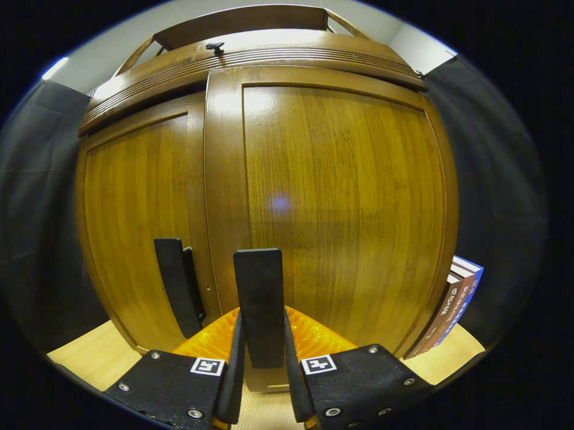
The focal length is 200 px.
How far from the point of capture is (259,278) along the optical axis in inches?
4.78

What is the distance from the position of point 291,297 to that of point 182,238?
0.133 meters

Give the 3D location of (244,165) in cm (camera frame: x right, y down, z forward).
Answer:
(-3.5, -4.7, 15.4)

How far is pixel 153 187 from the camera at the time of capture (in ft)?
0.553

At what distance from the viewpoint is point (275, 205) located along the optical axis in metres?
0.166

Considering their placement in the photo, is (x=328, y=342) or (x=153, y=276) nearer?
(x=328, y=342)

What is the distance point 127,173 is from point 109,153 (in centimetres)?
5.8

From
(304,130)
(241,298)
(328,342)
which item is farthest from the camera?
(304,130)

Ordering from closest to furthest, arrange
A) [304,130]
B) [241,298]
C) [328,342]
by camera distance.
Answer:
[328,342], [241,298], [304,130]

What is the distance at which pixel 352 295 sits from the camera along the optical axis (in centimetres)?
18.2

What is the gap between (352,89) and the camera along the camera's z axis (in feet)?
0.496

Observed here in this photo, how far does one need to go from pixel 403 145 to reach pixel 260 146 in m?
0.149

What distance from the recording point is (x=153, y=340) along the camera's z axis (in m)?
0.199

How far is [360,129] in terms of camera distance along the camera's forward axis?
0.161 meters

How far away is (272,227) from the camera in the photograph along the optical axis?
6.62 inches

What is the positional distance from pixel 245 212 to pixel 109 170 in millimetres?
204

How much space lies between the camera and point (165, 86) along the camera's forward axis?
13.9 centimetres

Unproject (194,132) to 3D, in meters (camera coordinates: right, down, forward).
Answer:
(-0.089, -0.095, 0.159)

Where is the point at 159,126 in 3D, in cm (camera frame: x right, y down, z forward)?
(-13.7, -11.6, 15.9)

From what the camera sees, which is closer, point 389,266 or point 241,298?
point 241,298

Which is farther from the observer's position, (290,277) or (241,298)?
(290,277)

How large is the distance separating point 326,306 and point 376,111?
0.238 m

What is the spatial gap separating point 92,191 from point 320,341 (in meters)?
0.329
